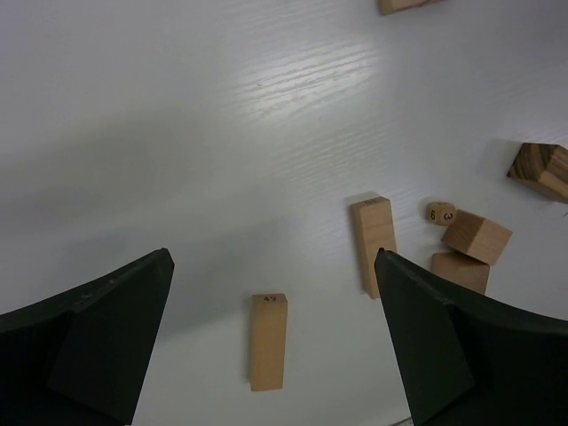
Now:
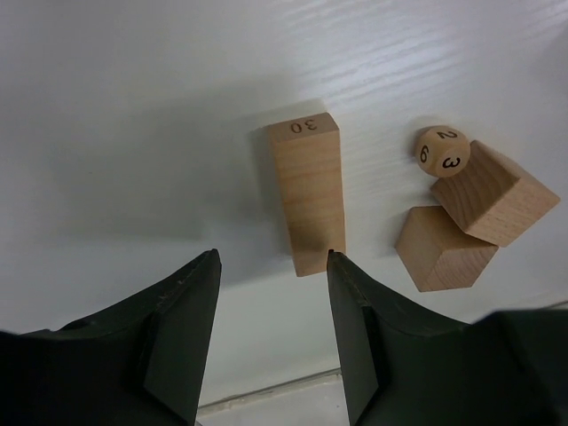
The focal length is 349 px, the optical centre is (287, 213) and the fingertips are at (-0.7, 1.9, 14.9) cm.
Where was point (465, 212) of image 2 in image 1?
[463, 243]
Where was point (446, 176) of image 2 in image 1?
[447, 224]
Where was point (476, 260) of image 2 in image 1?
[479, 274]
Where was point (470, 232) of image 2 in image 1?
[469, 253]
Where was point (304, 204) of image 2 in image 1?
[376, 242]
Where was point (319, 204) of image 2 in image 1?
[384, 242]
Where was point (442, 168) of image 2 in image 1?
[444, 219]
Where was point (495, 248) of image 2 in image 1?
[488, 266]
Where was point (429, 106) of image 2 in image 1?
[429, 191]
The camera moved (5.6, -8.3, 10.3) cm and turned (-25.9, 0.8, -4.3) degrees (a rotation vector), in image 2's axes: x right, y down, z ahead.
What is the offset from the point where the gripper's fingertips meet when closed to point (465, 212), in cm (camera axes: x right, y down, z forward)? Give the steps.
In image 1: (463, 243)
Lens distortion: small
With the camera's turn undone = (463, 243) rotated by (25.9, -0.8, 4.3) degrees = (470, 94)
Disparity in y = 94 - 212 = -118 px
Pixels from centre = 94 - 213 = -119 px
Depth = (focal length × move down - pixels from centre × move ahead) / disparity = (349 × (-8.3) - (-119) × 10.3) / (-118) = (-2896.7 - (-1225.7)) / (-118) = -1671 / (-118) = 14.2 cm
Right of the camera = (x - centre x) × depth / focal length = (465 - 287) × 14.2 / 349 = 7.2 cm
Down from the camera = (y - centre y) × depth / focal length = (212 - 213) × 14.2 / 349 = 0.0 cm
From the fingertips = (right, down, depth) - fingertips = (7.2, 0.0, 14.2) - (-0.7, 1.9, 14.9) = (7.9, -1.9, -0.7) cm
Between the fingers? no
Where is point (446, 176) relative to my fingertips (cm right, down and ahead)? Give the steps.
In image 1: (447, 224)
Lens distortion: small
With the camera's turn undone = (447, 224) rotated by (25.9, -0.8, 4.3) degrees = (459, 71)
Disparity in y = 71 - 176 = -105 px
Pixels from centre = 71 - 213 = -142 px
Depth = (focal length × move down - pixels from centre × move ahead) / disparity = (349 × (-8.3) - (-142) × 10.3) / (-105) = (-2896.7 - (-1462.6)) / (-105) = -1434.1 / (-105) = 13.7 cm
Right of the camera = (x - centre x) × depth / focal length = (446 - 287) × 13.7 / 349 = 6.2 cm
Down from the camera = (y - centre y) × depth / focal length = (176 - 213) × 13.7 / 349 = -1.5 cm
From the fingertips = (right, down, depth) - fingertips = (6.2, -1.5, 13.7) - (-0.7, 1.9, 14.9) = (6.9, -3.4, -1.2) cm
Between the fingers? no
